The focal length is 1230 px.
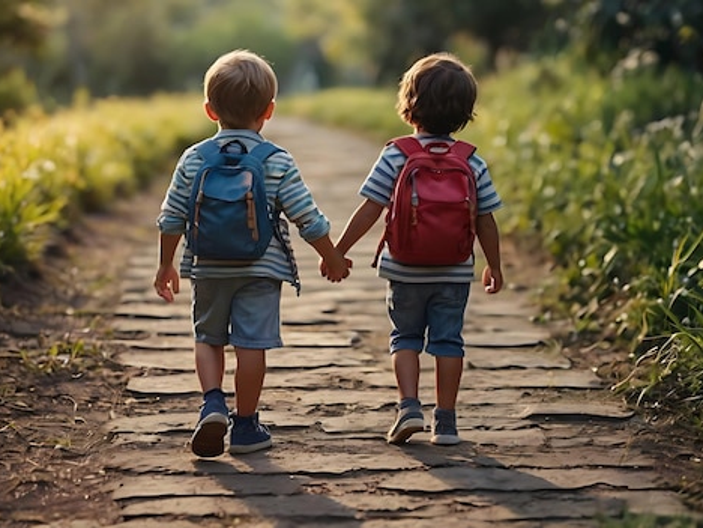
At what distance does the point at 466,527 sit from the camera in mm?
3474

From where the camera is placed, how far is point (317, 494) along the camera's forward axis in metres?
3.78

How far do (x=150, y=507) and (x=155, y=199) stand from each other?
360 inches

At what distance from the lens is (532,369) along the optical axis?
5460mm

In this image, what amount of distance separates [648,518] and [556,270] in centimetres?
426

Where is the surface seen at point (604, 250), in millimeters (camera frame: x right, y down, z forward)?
(1399, -75, 6809)

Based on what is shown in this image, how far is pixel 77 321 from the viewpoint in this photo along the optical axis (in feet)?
21.1

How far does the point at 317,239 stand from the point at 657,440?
54.8 inches

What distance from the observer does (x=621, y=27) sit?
1085 cm

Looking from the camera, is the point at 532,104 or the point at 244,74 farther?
the point at 532,104

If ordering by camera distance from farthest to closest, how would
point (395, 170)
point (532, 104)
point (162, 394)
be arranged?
point (532, 104) → point (162, 394) → point (395, 170)

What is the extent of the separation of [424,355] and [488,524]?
225 centimetres

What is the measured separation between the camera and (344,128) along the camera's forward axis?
85.2 feet

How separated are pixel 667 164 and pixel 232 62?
4.08 meters

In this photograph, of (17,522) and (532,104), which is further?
(532,104)

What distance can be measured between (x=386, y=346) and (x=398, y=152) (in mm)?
1839

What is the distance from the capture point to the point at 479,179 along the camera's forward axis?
13.9 feet

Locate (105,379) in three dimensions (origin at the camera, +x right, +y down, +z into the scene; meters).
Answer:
(-1.06, 0.50, 5.28)

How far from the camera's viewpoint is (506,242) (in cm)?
893

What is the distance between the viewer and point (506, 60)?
22556mm

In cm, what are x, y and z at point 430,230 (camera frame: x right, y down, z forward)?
(27, -11, 416)

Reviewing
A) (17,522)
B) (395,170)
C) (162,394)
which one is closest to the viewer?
(17,522)
